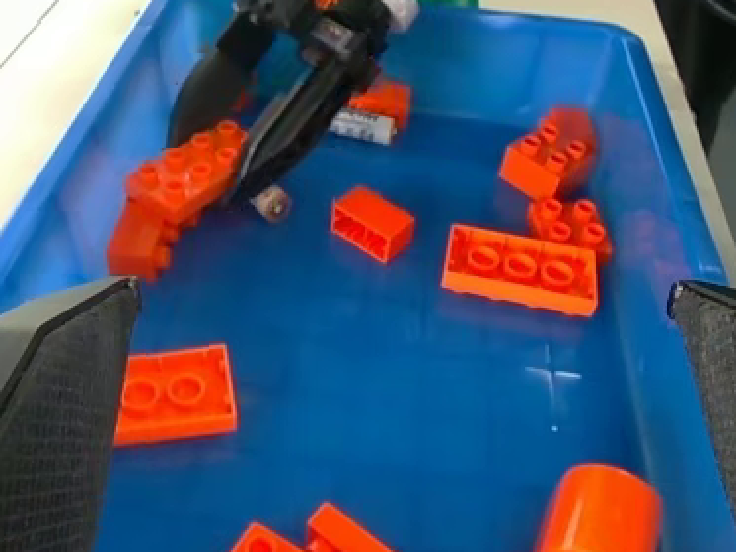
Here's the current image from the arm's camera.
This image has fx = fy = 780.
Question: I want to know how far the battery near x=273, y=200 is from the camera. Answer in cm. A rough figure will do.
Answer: 33 centimeters.

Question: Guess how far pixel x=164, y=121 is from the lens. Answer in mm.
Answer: 351 millimeters.

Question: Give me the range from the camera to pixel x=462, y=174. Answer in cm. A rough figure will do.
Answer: 37 centimeters.

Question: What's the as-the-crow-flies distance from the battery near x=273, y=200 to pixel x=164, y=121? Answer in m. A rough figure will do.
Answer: 0.07 meters.

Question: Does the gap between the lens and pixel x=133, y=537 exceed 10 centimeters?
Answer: Yes.

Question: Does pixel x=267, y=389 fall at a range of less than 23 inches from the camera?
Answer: Yes.

